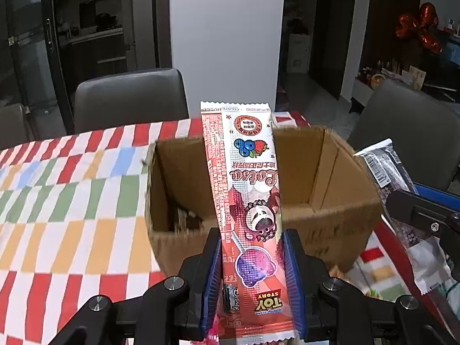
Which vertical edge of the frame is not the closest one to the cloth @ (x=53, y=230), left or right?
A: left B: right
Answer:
B
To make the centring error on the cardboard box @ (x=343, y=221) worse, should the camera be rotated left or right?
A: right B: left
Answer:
B
